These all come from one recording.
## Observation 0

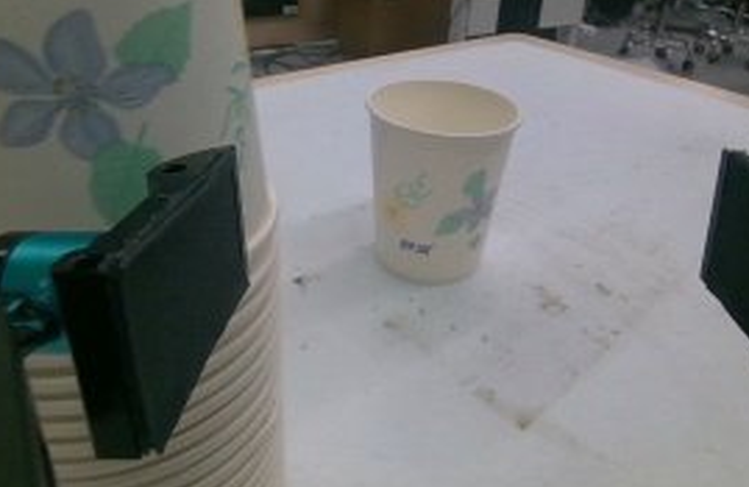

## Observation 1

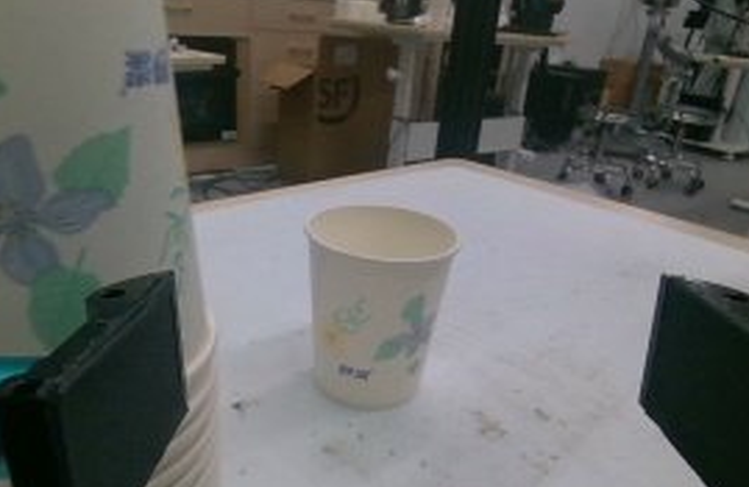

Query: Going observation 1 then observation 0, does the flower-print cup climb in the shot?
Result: yes
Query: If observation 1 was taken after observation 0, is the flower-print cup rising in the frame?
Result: no
